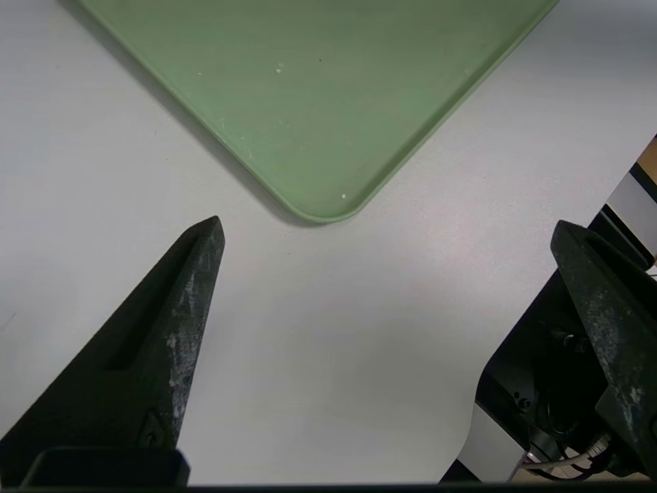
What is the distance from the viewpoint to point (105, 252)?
0.256m

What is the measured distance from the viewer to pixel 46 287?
0.248m

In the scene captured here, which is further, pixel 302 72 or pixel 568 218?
pixel 568 218

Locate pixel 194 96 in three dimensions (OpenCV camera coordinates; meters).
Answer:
(-0.081, -0.090, 0.272)

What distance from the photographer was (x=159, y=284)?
0.101 meters

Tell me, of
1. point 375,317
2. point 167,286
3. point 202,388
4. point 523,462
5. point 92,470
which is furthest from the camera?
point 523,462

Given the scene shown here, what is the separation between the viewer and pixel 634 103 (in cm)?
35.2

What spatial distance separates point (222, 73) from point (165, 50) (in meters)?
0.035

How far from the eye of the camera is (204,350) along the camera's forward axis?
10.36 inches

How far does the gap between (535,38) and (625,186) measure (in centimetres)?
22.6

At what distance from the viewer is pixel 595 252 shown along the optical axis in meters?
0.097

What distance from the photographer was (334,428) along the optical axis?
10.85 inches

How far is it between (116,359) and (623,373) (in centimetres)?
9.9

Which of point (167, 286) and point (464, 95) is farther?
point (464, 95)

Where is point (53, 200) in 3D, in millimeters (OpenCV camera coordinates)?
(-152, -26, 253)

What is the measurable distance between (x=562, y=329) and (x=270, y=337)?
1.030ft

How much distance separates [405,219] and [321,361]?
0.108 metres

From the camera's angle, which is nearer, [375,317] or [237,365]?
[237,365]

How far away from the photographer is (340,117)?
0.291 meters

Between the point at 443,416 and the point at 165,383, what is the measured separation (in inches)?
9.67

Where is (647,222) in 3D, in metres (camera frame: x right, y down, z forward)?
(0.351, -0.027, 0.462)

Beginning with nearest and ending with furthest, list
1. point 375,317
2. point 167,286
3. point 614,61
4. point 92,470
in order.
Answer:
point 92,470, point 167,286, point 375,317, point 614,61

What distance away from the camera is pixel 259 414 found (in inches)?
10.51
